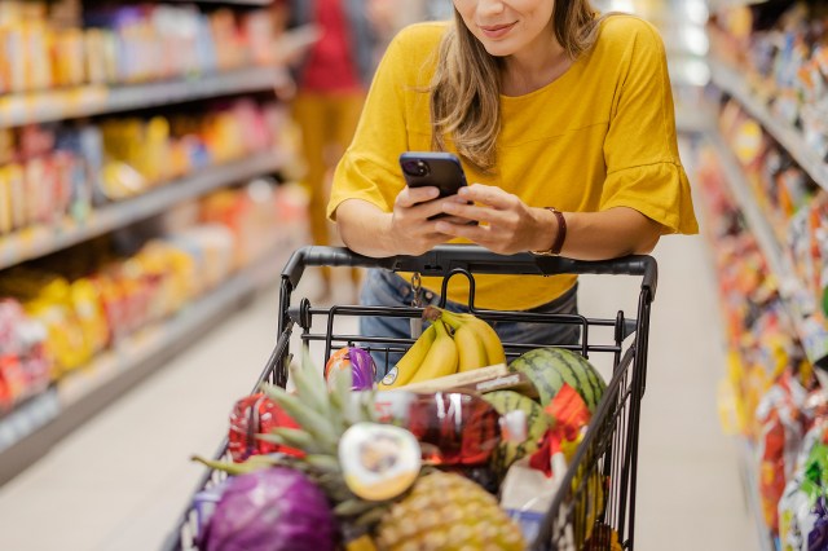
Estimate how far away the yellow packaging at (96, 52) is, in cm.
377.3
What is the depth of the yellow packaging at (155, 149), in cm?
432.0
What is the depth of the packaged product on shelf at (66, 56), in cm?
357.0
